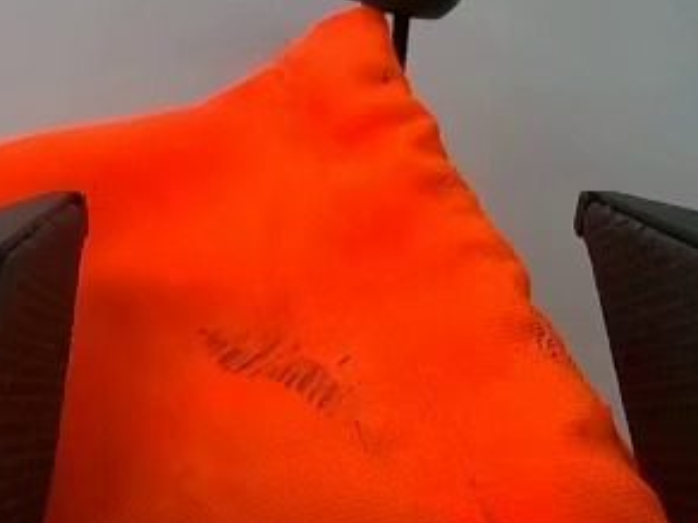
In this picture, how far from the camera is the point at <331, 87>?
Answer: 11.5 centimetres
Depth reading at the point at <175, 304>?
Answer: 10.7 centimetres
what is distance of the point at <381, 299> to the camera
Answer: 10.5 centimetres
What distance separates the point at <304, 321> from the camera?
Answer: 10.5 centimetres
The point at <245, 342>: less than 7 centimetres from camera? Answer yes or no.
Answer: No
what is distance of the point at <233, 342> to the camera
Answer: 10.4 centimetres
